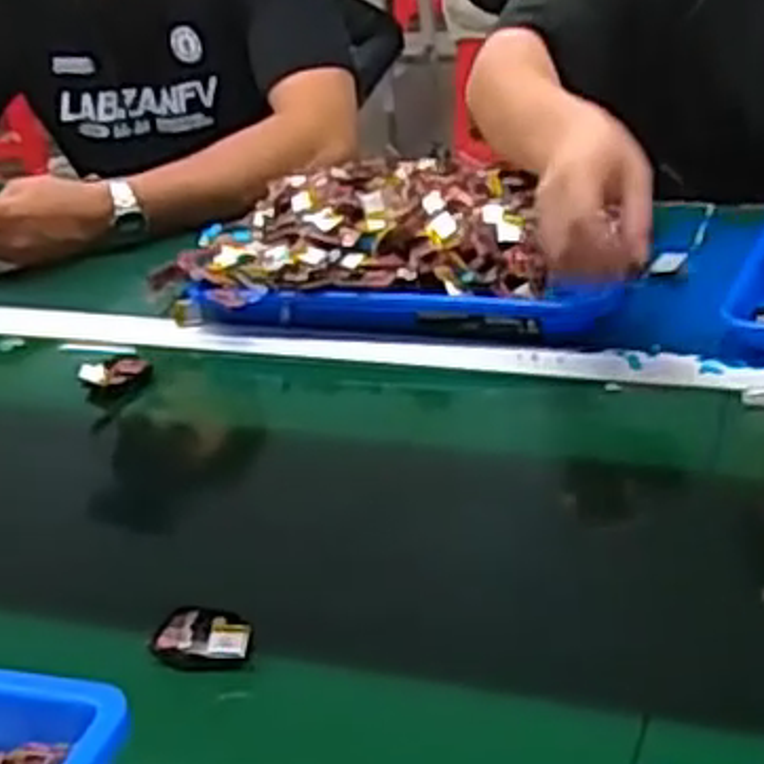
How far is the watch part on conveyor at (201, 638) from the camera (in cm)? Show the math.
Opposite edges: (150, 640), (253, 640)
Physical span ≈ 5.2 cm
Span in the image = 253 − 150 = 103 px
Focal length ≈ 1240 px
Depth = focal length × physical span / span in the image = 1240 × 5.2 / 103 = 62.6 cm
